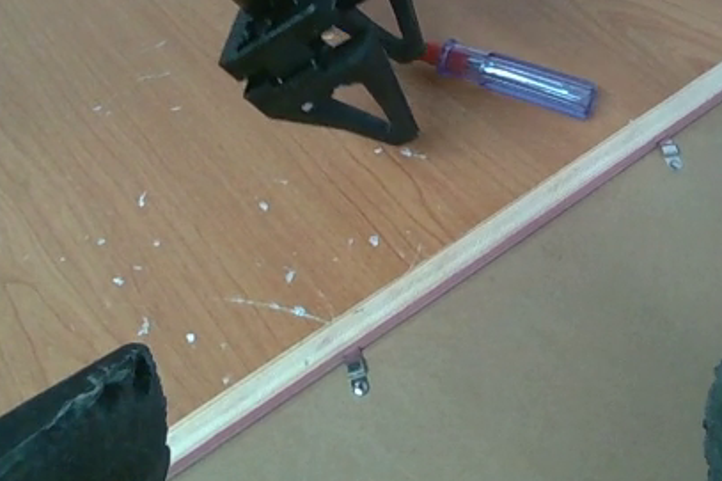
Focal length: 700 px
Prompt: left or right of the jaws: the small metal clip at [669, 149]
Response: Easy: right.

Prompt: By how much should the gripper move forward to bring its tips level with the small metal clip at [669, 149]?
Response: 26.3 cm more.

Prompt: Left or right of the claw is the screwdriver?
Response: Right, as far as I can tell.

